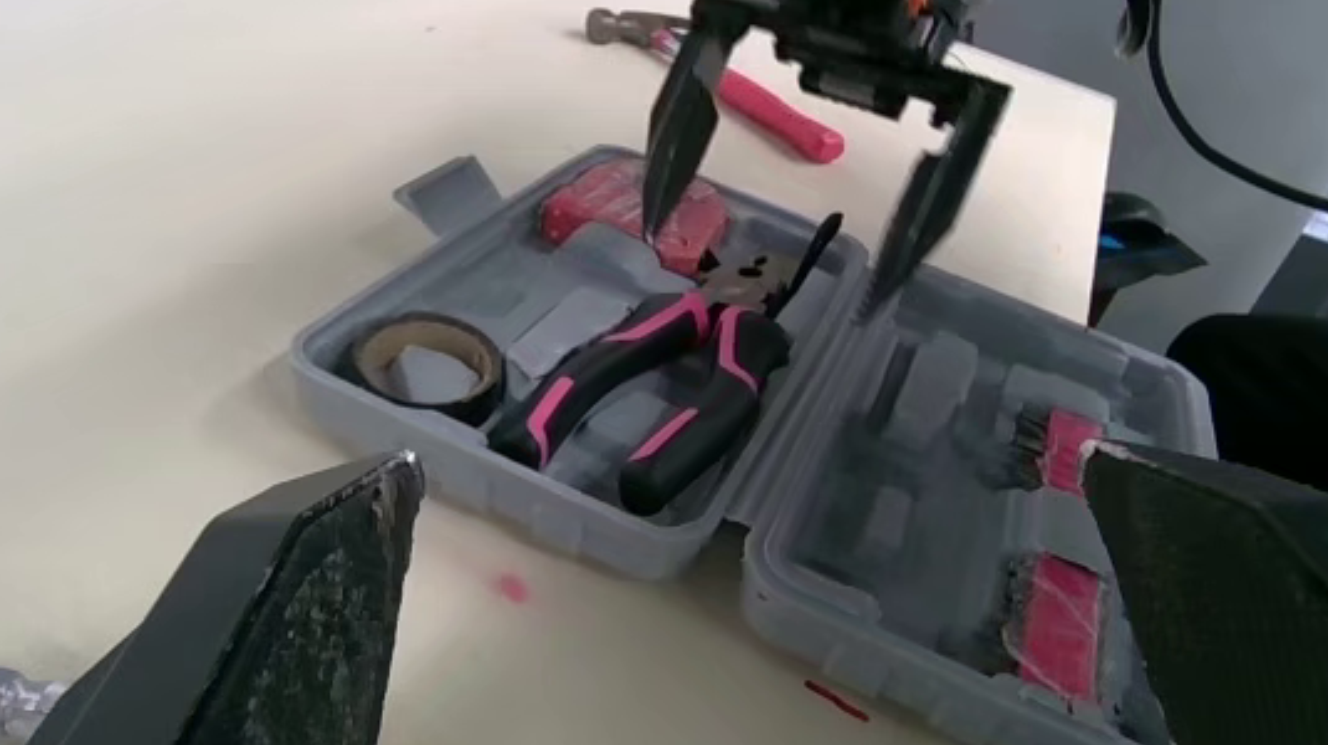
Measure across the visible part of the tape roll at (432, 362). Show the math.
Actual size ≈ 4.0 cm
Edges: (356, 341), (502, 383)
Apparent size = √((502 - 356)² + (383 - 341)²) = 152 px
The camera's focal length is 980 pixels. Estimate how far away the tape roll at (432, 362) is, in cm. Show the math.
Distance from the camera = focal length × actual size / apparent size = 980 × 4.0 / 152 = 25.8 cm
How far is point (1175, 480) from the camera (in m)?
0.086
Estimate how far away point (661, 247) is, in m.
0.338
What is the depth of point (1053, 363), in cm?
35.1
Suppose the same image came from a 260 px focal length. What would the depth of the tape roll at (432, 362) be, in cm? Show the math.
Distance from the camera = focal length × actual size / apparent size = 260 × 4.0 / 152 = 6.8 cm
